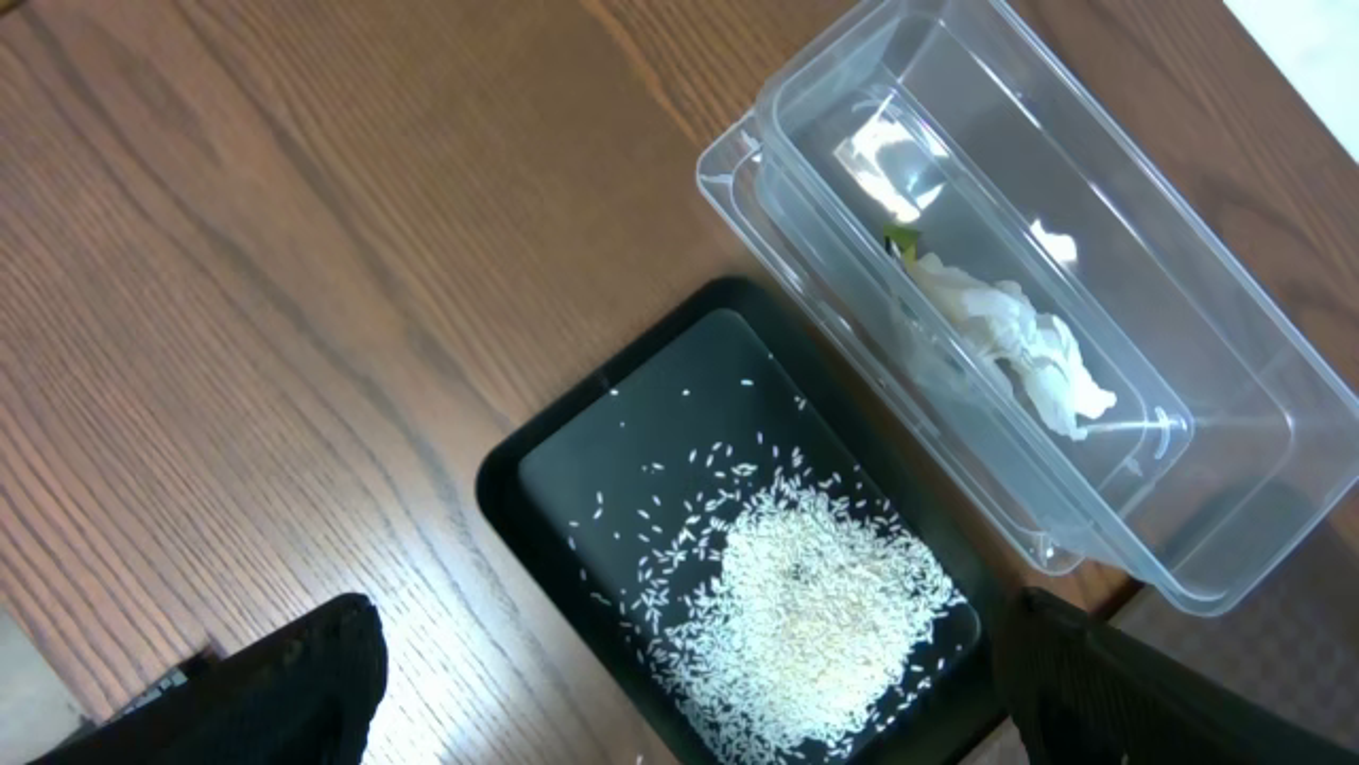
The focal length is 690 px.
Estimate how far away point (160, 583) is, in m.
0.37
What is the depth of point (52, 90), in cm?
38.4
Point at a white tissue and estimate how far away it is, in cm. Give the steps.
Pixel: (1016, 336)
Endpoints: (920, 257), (1101, 414)
Size in the image = √((1101 - 920)² + (414 - 257)²) = 240 px
Real size ≈ 13.4 cm
Distance from the camera = focal length · real size / size in the image = 690 · 13.4 / 240 = 38.5 cm
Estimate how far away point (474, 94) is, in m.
0.41
